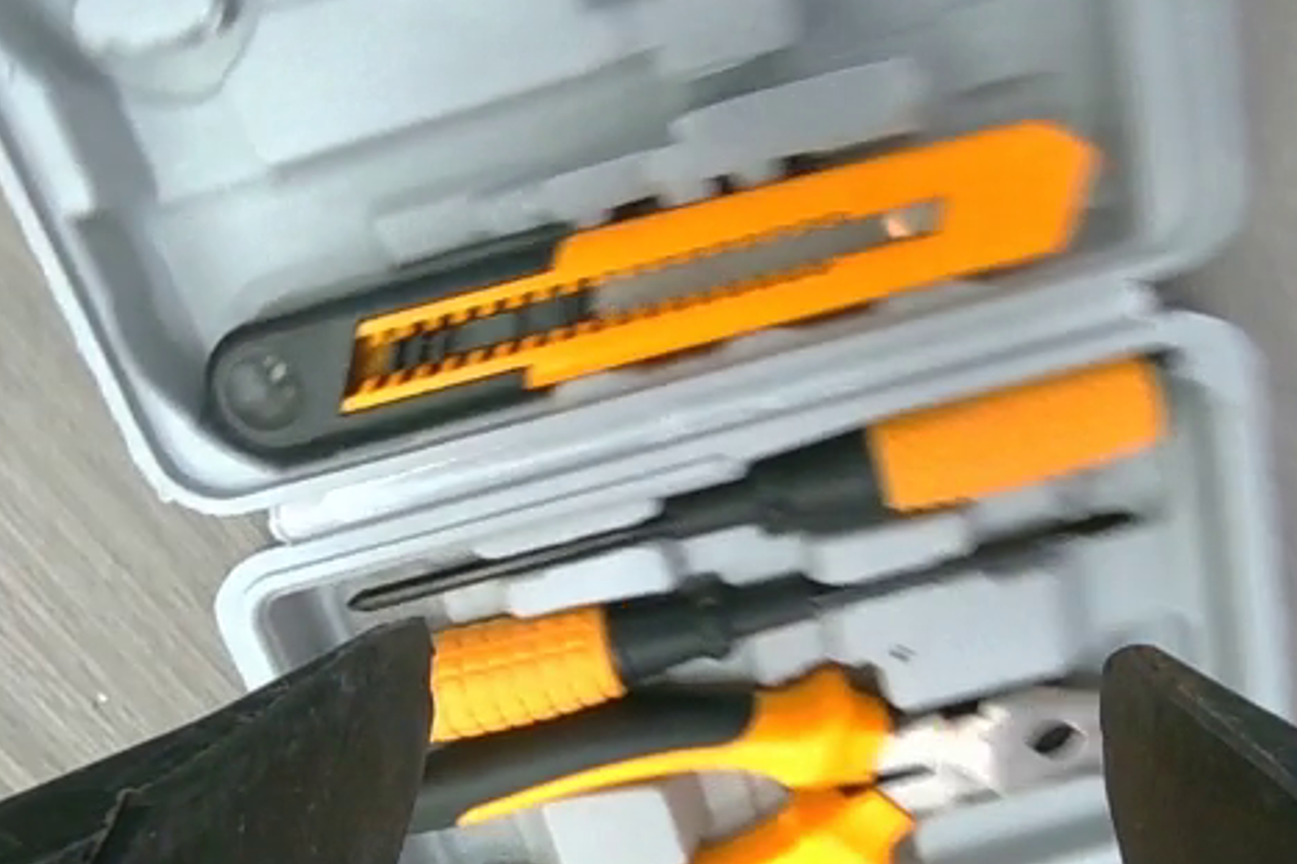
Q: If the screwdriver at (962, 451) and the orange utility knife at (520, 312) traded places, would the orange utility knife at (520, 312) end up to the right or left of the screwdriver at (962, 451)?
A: Right.
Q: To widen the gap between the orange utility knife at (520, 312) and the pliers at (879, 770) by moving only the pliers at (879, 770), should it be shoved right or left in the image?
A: Right.
